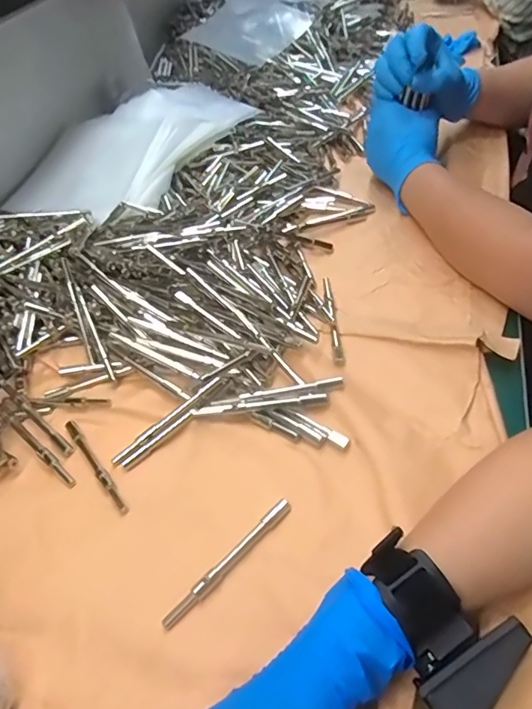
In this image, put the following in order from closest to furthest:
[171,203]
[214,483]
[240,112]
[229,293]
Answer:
[214,483], [229,293], [171,203], [240,112]

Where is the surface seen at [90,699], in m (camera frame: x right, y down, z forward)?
(-0.105, 0.206, 0.306)

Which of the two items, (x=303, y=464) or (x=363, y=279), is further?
(x=363, y=279)

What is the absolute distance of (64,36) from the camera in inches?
30.01

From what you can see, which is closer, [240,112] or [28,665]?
[28,665]

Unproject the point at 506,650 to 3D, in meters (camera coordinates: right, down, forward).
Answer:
(0.127, 0.156, 0.270)

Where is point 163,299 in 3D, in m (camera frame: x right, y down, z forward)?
(-0.102, -0.055, 0.510)

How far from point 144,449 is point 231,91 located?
2.126 feet

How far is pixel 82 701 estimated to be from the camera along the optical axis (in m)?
0.306

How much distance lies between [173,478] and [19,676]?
0.511ft

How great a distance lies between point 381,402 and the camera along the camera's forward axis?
0.423m

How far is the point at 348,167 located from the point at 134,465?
18.95 inches

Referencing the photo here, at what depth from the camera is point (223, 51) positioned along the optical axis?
3.121ft

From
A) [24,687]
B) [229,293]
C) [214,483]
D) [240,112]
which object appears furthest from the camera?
[240,112]

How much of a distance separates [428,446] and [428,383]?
5.9 centimetres

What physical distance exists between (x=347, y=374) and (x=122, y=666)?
0.887 ft

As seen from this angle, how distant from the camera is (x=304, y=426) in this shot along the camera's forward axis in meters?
0.414

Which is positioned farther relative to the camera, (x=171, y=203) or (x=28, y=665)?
(x=171, y=203)

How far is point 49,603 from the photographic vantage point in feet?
1.156

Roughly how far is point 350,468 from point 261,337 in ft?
0.476

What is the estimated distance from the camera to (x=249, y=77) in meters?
0.848

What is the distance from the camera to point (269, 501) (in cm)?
37.9

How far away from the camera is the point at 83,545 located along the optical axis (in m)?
0.378
